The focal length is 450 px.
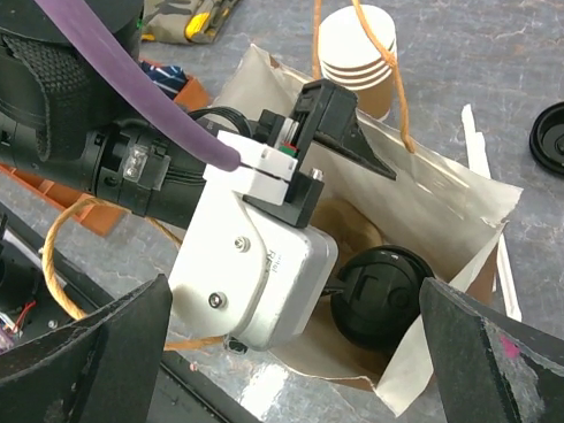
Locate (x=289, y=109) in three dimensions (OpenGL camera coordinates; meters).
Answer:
(0.006, 0.078, -0.351)

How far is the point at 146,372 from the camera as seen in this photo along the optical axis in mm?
126

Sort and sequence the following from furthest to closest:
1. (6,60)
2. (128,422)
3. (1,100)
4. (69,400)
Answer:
1. (1,100)
2. (6,60)
3. (128,422)
4. (69,400)

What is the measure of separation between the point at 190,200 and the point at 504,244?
39.5 cm

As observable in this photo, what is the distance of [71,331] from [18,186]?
73.8 centimetres

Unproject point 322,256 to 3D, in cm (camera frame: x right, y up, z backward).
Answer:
(1.3, -1.5, -14.3)

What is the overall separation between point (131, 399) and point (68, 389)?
0.109ft

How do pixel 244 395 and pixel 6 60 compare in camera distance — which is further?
pixel 244 395

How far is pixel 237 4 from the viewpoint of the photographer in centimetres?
78.3

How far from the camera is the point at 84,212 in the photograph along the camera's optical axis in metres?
0.65

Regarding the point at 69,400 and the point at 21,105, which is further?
the point at 21,105

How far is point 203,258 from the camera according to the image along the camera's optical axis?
147mm

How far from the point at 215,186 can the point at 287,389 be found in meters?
0.39

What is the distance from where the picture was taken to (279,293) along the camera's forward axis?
0.14 meters

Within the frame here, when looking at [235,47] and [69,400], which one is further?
[235,47]

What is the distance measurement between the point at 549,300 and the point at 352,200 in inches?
8.86

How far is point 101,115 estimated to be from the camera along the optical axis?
0.17 m

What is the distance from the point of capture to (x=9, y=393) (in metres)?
0.07

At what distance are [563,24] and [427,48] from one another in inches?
6.87

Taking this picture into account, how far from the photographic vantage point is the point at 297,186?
14.3cm

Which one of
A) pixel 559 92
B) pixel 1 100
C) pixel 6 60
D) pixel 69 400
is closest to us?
pixel 69 400

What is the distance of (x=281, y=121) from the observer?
193 mm

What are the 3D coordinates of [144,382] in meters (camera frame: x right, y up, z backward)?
(-0.038, -0.047, -0.124)
